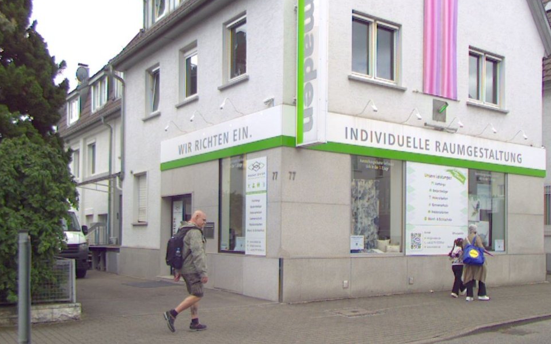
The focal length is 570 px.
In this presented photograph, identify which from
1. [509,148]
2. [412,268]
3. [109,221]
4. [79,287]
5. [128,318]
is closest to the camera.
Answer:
[128,318]

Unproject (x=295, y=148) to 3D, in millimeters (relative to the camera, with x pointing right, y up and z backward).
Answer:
(414, 454, -11748)

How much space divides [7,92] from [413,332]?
8.45 meters

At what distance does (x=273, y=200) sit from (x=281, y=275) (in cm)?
147

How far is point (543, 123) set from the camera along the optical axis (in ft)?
68.8

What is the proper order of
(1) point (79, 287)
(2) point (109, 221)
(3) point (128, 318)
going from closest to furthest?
1. (3) point (128, 318)
2. (1) point (79, 287)
3. (2) point (109, 221)

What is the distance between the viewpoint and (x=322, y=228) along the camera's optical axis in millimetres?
12071

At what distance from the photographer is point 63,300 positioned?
884 centimetres

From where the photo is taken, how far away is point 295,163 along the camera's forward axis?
11774mm

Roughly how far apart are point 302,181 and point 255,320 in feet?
12.0

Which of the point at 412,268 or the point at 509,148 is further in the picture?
the point at 509,148

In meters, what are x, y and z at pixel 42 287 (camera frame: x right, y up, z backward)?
(-3.83, -1.83, -9.12)

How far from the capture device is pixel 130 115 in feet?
59.9

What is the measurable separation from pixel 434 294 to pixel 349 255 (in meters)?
2.05

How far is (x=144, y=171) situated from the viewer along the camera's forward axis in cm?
1707

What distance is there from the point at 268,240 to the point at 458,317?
3.98 m

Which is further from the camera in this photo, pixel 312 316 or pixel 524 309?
pixel 524 309

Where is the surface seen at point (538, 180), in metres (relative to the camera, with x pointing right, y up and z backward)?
(7.82, -0.27, -17.12)

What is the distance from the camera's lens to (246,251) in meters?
12.2

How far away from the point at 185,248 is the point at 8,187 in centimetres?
305

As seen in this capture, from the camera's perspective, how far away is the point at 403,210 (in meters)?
13.6

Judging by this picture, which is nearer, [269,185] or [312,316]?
[312,316]

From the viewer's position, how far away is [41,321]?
329 inches
